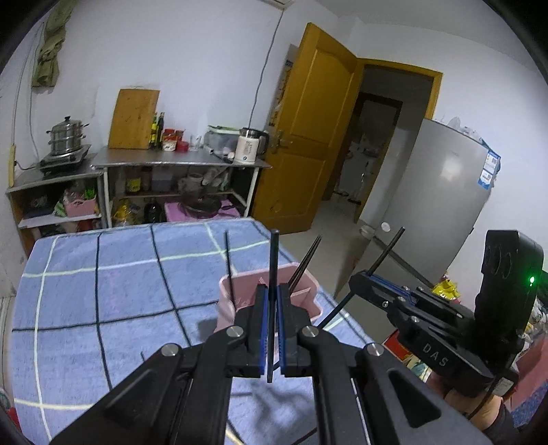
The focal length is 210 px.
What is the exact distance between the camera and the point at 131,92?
0.94m

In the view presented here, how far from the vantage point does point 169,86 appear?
109.6 centimetres

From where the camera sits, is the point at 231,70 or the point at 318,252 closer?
the point at 231,70

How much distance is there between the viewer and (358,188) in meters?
3.88

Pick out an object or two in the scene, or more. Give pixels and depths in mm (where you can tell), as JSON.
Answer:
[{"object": "yellow door", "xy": [308, 127], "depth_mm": 1541}, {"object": "grey fridge", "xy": [438, 195], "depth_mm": 799}, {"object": "pink utensil holder", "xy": [301, 294], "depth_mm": 331}, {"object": "blue checked cloth", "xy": [103, 291], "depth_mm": 322}, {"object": "metal counter", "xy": [178, 161], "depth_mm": 1096}, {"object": "black chopstick", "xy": [273, 260]}]

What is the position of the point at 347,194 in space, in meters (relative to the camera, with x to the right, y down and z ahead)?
(1.484, -0.780, 3.848)

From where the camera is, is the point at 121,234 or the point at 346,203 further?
the point at 346,203

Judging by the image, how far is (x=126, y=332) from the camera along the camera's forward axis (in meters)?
0.28

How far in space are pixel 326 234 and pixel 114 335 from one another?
2.35m

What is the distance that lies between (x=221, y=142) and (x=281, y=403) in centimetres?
151.2

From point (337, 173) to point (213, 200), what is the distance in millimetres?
2561

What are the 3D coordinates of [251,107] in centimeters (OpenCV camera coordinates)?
(-16.7, -107.4, 154.5)

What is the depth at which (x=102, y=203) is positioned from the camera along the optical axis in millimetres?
922

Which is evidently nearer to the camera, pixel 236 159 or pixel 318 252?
pixel 236 159

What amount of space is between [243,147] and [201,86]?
63.9 centimetres

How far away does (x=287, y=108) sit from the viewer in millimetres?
1345

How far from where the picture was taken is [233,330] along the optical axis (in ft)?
0.26

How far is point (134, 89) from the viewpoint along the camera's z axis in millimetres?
943
